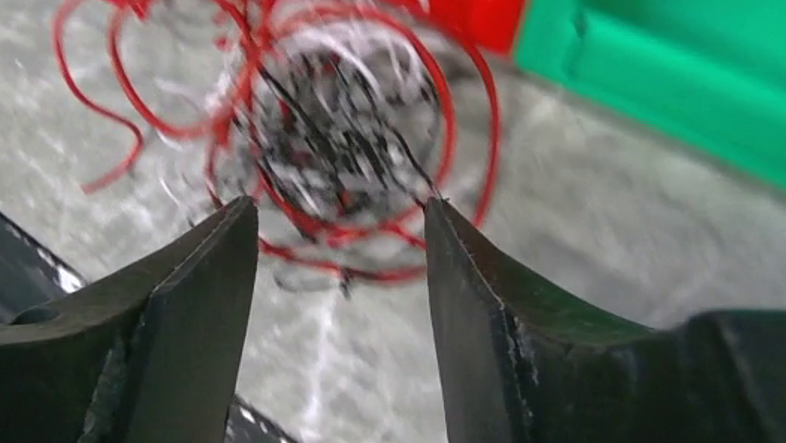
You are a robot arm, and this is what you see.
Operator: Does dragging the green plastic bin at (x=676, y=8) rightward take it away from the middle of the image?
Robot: Yes.
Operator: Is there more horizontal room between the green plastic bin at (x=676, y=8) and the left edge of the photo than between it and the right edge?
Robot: Yes.
